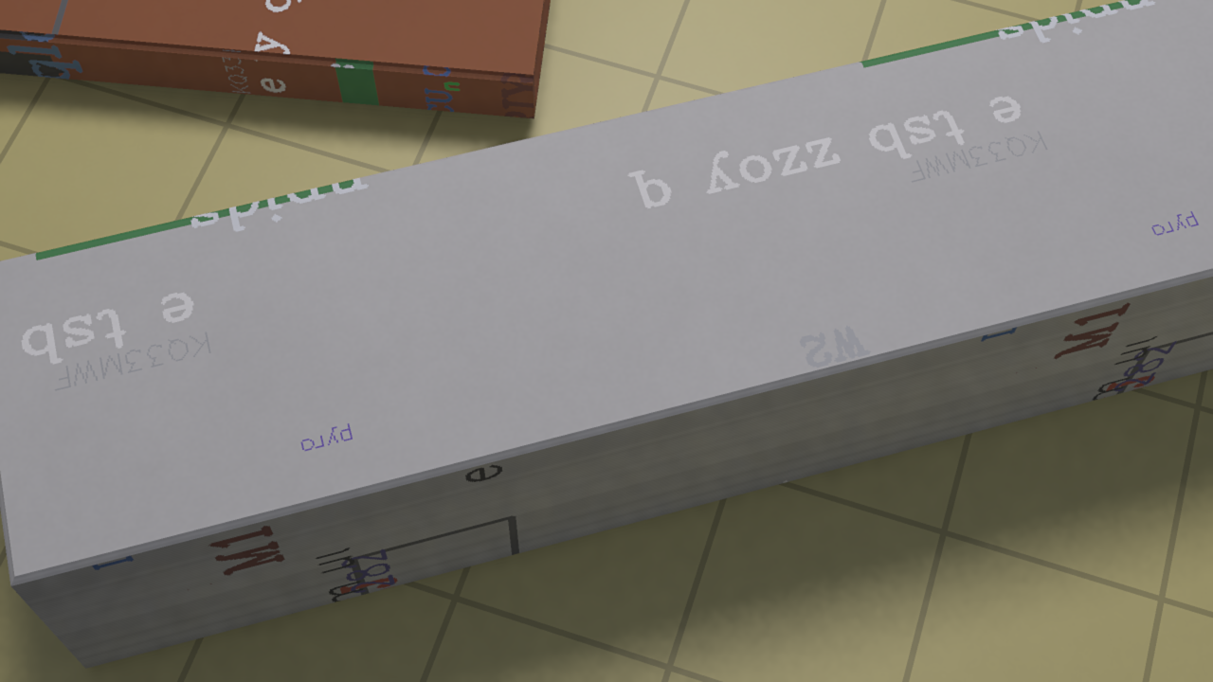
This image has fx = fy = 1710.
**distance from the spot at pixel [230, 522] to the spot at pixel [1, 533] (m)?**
Close to 0.057 m.

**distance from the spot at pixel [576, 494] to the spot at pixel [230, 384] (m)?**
Close to 0.049 m.

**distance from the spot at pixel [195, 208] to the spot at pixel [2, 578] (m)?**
Close to 0.066 m.

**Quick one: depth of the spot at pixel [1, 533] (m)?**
Its depth is about 0.251 m.

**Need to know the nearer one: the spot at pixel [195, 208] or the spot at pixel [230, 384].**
The spot at pixel [230, 384] is nearer the lens.

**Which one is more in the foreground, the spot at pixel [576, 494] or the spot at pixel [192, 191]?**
That's the spot at pixel [576, 494].

